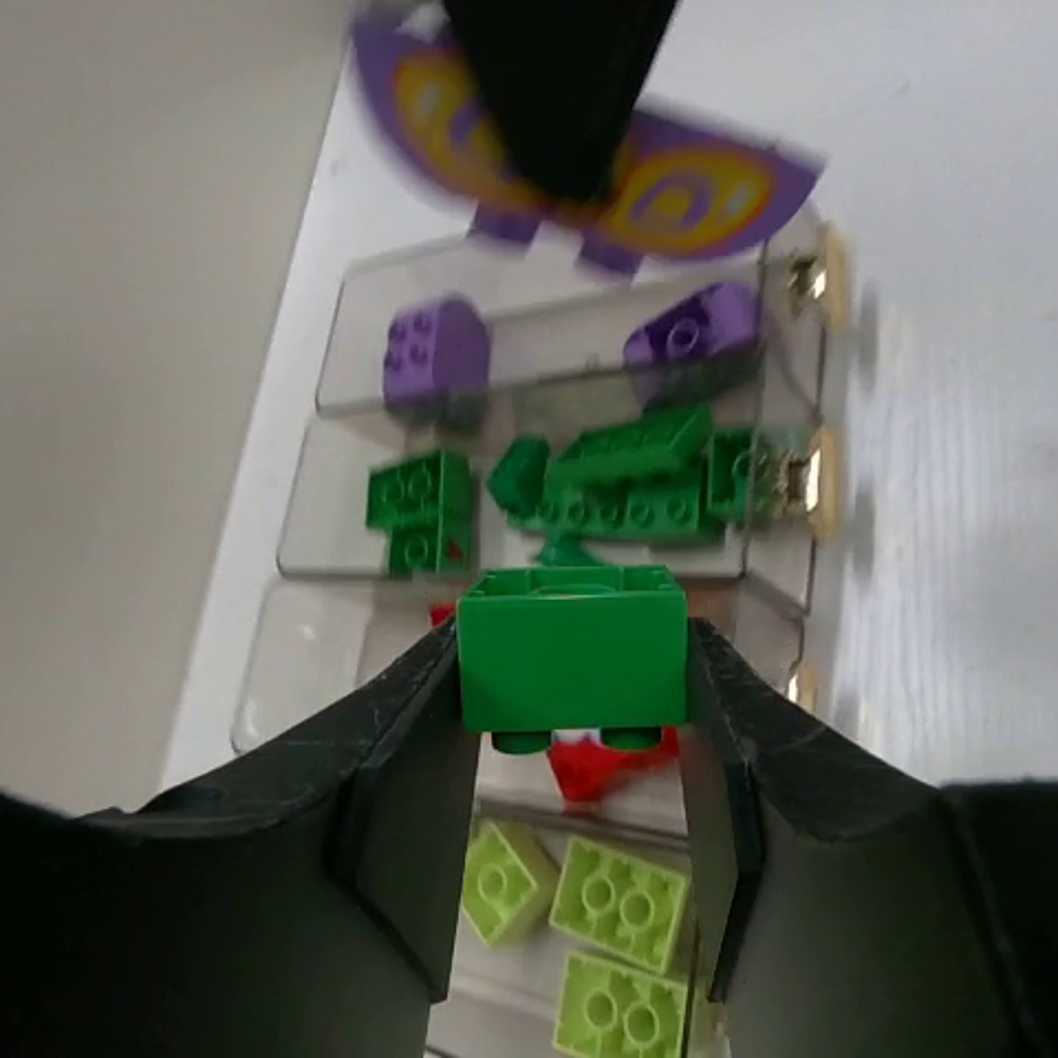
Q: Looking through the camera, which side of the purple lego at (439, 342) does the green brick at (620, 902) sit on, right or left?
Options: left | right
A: right
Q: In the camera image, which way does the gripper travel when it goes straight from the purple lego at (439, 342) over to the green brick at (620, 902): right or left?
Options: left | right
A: right
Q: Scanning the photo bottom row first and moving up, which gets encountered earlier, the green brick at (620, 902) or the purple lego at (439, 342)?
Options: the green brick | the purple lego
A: the green brick
